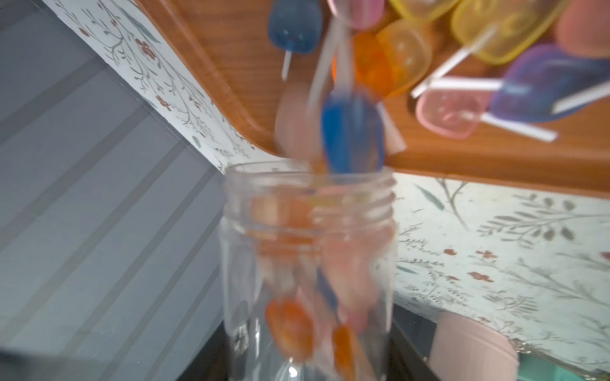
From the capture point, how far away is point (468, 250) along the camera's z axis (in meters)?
0.167

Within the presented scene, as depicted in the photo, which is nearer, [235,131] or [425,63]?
[425,63]

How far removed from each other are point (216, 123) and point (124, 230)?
0.617 feet

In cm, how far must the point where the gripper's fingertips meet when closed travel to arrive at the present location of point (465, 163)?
9.7

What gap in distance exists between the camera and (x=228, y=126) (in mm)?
200

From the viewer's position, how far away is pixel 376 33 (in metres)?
0.077

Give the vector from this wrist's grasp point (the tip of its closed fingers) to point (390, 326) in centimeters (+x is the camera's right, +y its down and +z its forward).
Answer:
(3.1, -0.4, -1.7)

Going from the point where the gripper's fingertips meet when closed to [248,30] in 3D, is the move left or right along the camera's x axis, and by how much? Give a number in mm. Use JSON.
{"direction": "left", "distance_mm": 27}

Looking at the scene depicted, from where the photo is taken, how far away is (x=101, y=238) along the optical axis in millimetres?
254

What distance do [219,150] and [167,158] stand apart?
91mm

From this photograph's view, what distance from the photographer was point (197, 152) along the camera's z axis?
31.8 cm

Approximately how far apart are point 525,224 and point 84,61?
39.6cm

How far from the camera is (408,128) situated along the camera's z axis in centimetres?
10.1

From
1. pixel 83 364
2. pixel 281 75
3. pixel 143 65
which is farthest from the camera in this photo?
pixel 83 364

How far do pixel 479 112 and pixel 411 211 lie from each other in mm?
99

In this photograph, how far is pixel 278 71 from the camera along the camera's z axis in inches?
4.46

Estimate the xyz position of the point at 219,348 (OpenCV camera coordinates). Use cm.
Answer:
(-2.7, 4.7, 6.8)

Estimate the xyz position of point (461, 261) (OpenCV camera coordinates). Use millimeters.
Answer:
(136, 58, 184)

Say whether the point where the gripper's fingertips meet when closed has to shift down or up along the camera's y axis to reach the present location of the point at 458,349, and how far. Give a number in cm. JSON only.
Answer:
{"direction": "down", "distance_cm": 14.9}

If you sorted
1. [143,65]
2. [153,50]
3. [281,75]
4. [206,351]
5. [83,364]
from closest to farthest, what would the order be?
[206,351], [281,75], [153,50], [143,65], [83,364]

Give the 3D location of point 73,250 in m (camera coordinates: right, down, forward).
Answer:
(-0.258, 0.063, 0.237)

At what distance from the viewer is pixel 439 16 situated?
0.208 feet

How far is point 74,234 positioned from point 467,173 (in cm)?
36.3

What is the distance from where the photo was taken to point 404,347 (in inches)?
2.65

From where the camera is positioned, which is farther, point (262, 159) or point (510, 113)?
point (262, 159)

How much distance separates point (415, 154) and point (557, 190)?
0.052 meters
